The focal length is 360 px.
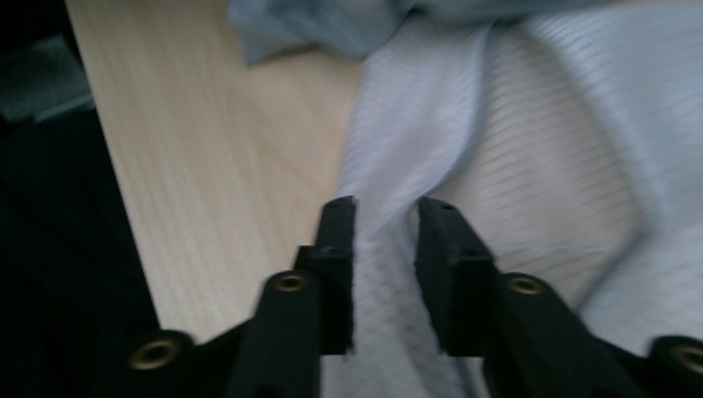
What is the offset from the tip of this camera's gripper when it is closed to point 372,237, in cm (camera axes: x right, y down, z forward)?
(-0.1, 0.8, 2.3)

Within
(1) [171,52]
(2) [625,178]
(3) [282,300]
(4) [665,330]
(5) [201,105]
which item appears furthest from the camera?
(1) [171,52]

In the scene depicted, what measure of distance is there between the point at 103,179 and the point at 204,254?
0.509 feet

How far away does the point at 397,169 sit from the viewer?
0.159m

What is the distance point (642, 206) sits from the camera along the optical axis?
0.466ft

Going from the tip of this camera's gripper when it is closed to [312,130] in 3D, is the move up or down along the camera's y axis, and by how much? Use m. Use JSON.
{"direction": "up", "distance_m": 0.041}

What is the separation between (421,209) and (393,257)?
0.036 m

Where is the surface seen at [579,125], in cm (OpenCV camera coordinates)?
(10.6, -3.4, 16.6)

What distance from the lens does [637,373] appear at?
2.26 inches

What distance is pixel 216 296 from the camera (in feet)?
0.476

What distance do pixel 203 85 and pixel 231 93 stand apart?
0.75 inches

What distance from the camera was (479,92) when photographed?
17.4 cm

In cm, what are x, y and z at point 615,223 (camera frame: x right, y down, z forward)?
(10.5, 1.0, 14.1)

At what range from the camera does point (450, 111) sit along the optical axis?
0.171 metres

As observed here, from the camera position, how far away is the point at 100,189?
0.826ft

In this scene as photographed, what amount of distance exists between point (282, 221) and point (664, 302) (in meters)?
0.147

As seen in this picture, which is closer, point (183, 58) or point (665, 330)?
point (665, 330)

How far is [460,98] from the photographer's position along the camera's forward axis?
174 millimetres

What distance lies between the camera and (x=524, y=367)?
0.178 feet

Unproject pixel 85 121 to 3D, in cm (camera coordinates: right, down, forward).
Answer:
(-20.8, -6.0, 28.0)

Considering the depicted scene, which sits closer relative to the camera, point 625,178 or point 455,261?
point 455,261

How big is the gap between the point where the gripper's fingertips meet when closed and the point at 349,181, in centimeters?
5.2

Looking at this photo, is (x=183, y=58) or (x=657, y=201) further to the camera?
(x=183, y=58)

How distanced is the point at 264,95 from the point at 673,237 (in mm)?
192

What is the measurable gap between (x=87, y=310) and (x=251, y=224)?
155 millimetres

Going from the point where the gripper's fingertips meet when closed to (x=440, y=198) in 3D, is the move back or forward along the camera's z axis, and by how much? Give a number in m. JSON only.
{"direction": "forward", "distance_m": 0.044}

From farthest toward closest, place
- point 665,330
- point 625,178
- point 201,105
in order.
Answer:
point 201,105, point 625,178, point 665,330
